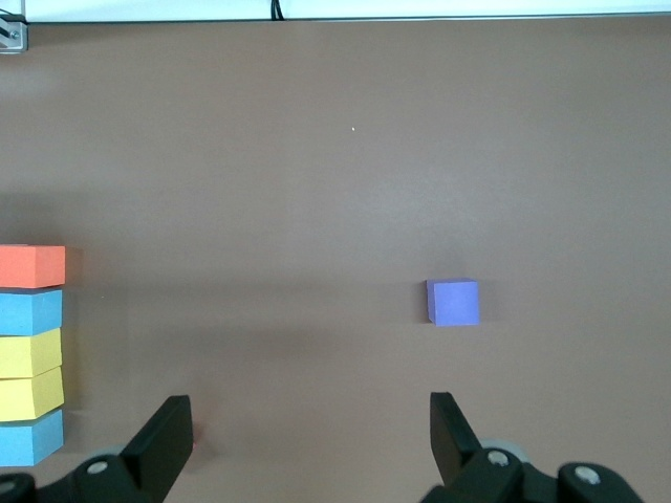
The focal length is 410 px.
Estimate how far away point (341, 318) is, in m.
0.622
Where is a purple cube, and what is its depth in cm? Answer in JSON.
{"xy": [453, 298], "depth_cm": 55.5}
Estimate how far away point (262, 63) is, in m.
0.608
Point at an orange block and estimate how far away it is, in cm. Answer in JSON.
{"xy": [26, 266], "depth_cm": 57.1}
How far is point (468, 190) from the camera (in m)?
0.604
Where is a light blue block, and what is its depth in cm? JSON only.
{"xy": [28, 311], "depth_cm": 58.5}
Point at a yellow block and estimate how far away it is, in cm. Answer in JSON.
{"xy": [26, 356], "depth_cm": 58.3}
